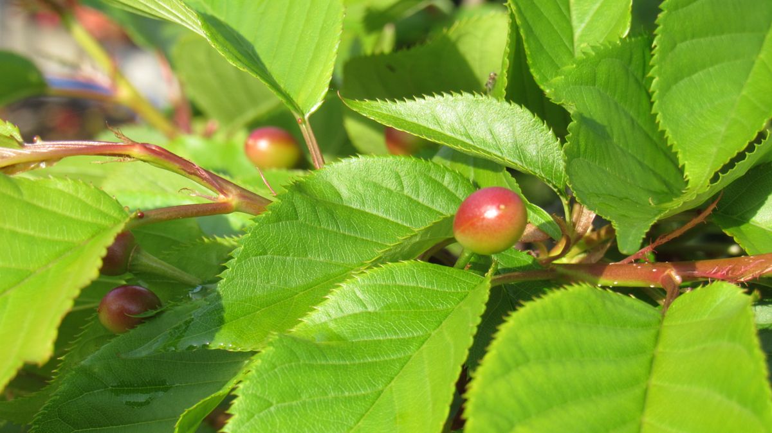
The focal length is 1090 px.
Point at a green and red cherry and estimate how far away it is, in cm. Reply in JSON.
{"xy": [490, 220], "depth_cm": 14.8}
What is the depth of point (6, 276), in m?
0.14
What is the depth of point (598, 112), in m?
0.16
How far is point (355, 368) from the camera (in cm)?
14.7
